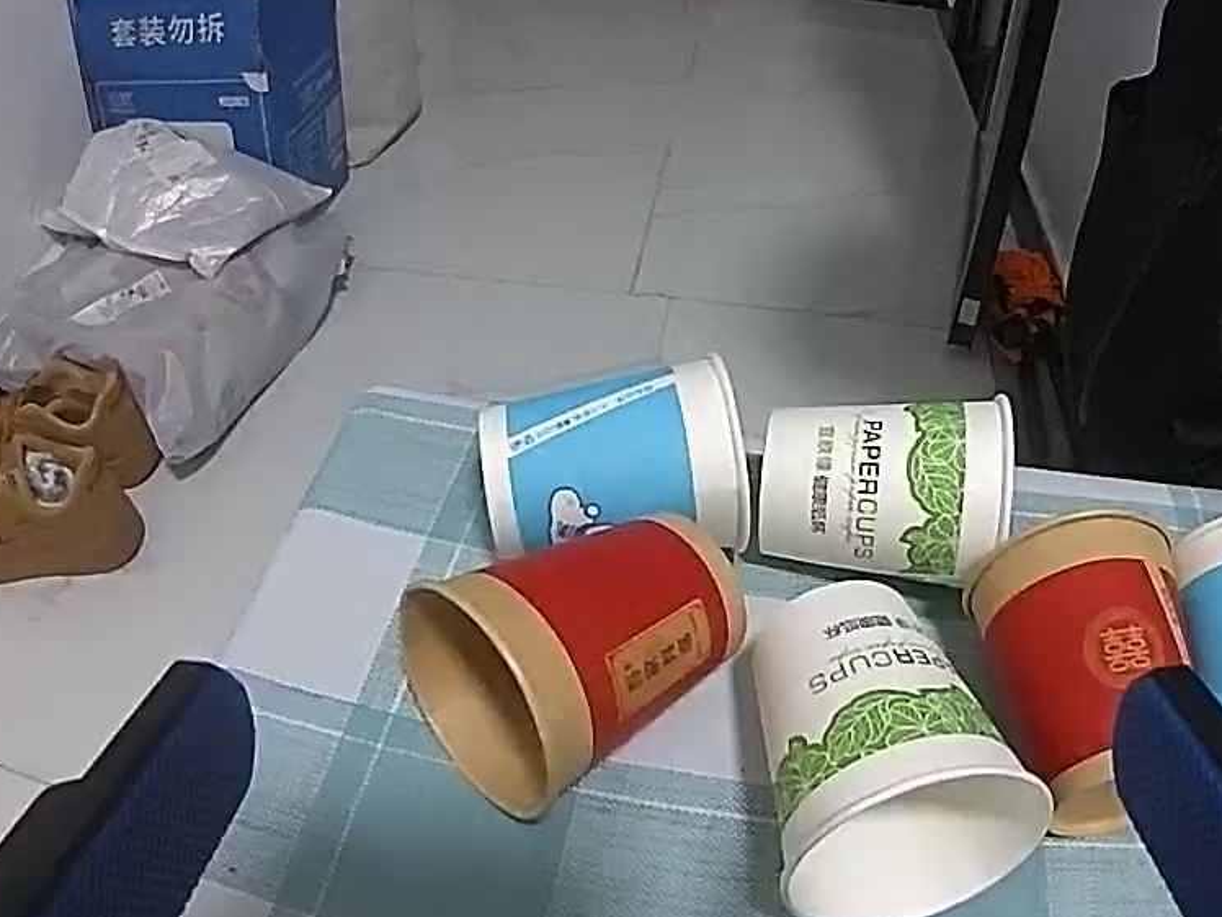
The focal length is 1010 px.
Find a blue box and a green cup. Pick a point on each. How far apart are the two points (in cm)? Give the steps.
Blue box: at (218, 67), depth ≈ 108.9 cm
Green cup: at (887, 484), depth ≈ 31.7 cm
Gap across the image ≈ 75.6 cm
Depth gap = 108.9 - 31.7 = 77.2 cm
Distance = sqrt(gap across the image^2 + depth gap^2) = sqrt(75.6^2 + 77.2^2) = 108.1 cm
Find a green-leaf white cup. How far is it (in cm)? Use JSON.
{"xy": [887, 762], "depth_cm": 22.1}
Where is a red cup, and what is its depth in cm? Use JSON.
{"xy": [577, 664], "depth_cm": 24.5}
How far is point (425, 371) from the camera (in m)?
1.11
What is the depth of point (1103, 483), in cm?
39.2
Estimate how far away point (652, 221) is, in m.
1.40
